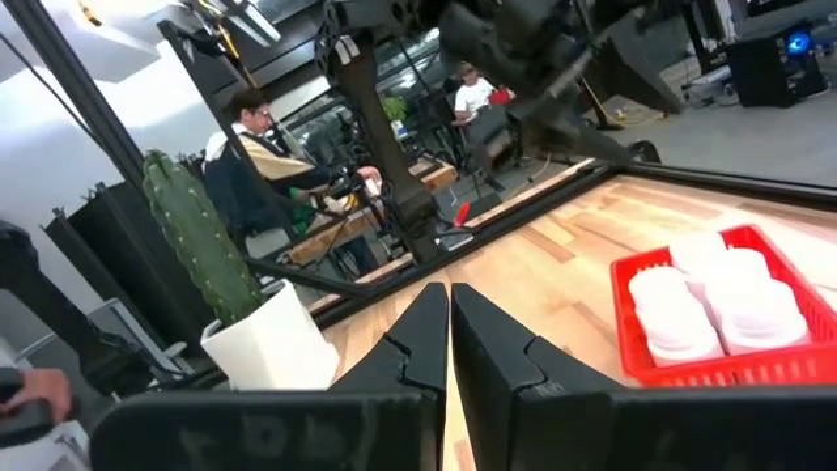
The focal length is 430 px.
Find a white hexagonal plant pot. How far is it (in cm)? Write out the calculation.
Position in the image: (271, 352)
Edges: (230, 381), (315, 325)
Apparent span = sqrt((315 - 230)**2 + (381 - 325)**2) = 102 px
Physical span ~ 12.7 cm
Distance = focal length * physical span / apparent span = 430 * 12.7 / 102 = 53.5 cm
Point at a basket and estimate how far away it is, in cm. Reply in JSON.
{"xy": [794, 365], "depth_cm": 23.2}
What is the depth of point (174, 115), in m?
3.337
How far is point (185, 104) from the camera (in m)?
3.321
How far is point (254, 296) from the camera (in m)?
0.557
